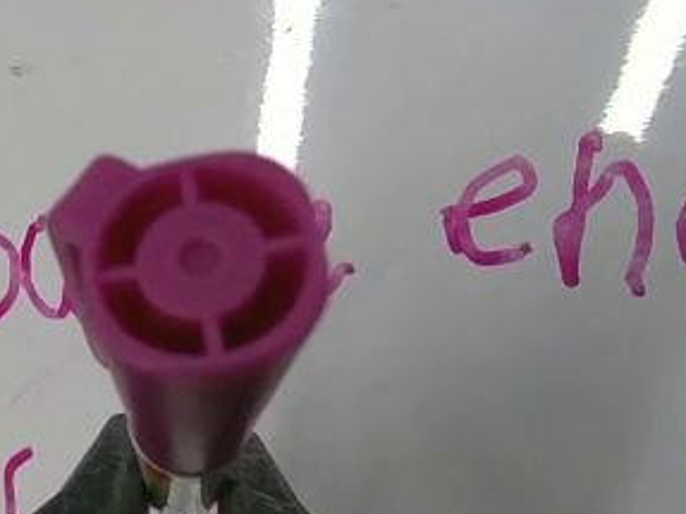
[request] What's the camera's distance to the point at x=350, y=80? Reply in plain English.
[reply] The photo places the point at x=350, y=80 at a depth of 18.4 cm.
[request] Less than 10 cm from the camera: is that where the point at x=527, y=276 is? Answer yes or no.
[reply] no
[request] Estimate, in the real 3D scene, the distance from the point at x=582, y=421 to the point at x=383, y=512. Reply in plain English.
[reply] The Euclidean distance from the point at x=582, y=421 to the point at x=383, y=512 measures 4.2 cm.
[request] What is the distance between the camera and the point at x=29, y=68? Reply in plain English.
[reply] The z-distance from the camera to the point at x=29, y=68 is 19.9 cm.
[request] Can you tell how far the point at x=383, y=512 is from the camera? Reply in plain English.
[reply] Looking through the camera, the point at x=383, y=512 is about 18.7 cm away.
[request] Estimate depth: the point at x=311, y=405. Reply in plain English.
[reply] From the viewpoint of this photo, the point at x=311, y=405 is 19.0 cm away.
